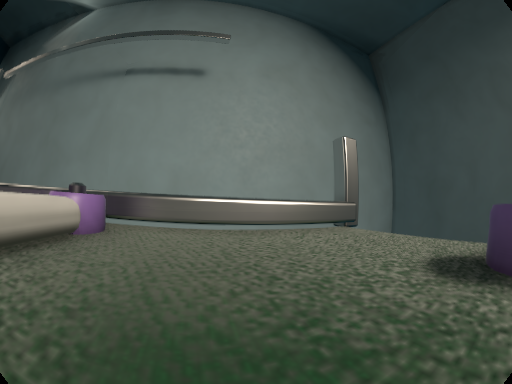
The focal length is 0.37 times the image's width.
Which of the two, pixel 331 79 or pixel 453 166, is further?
pixel 331 79

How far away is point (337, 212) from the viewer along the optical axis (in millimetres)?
310

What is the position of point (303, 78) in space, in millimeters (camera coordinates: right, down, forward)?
(406, -969, 1377)

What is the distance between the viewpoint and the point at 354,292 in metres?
0.065

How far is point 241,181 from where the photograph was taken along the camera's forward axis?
1.185 m

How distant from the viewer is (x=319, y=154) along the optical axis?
4.485ft

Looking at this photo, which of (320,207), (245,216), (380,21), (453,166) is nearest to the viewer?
(245,216)

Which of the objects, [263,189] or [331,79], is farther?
[331,79]

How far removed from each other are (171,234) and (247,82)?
1.348 metres

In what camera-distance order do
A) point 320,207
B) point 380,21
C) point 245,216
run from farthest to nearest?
point 380,21 → point 320,207 → point 245,216

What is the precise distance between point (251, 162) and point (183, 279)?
115.5cm

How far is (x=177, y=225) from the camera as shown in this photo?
1.058m

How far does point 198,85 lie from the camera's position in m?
1.126

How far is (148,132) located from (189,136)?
10.92 inches

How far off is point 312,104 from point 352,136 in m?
0.471

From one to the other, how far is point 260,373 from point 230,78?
4.803 feet

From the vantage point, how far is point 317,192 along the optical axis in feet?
4.409

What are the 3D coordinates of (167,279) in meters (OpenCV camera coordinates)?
(-0.041, 0.041, 0.075)

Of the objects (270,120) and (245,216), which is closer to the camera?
(245,216)

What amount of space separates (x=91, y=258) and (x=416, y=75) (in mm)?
2404

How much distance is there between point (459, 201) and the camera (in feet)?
2.929

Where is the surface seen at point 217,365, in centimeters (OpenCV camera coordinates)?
(-0.9, 3.9, 2.9)

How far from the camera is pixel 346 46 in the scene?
63.83 inches
